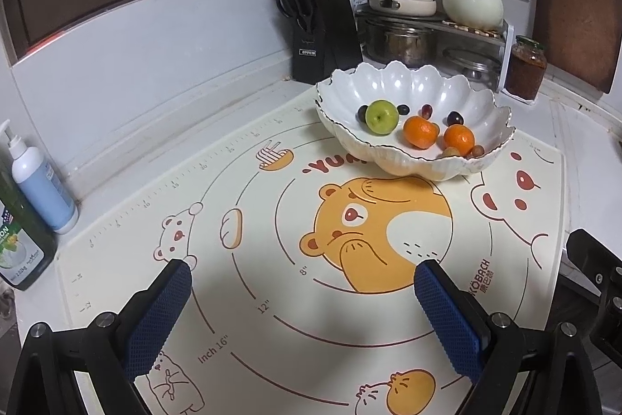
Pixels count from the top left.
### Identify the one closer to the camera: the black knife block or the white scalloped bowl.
The white scalloped bowl

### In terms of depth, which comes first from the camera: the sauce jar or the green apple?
The green apple

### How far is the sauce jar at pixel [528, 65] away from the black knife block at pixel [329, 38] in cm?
Around 46.3 cm

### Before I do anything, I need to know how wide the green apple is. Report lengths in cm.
Around 4.9 cm

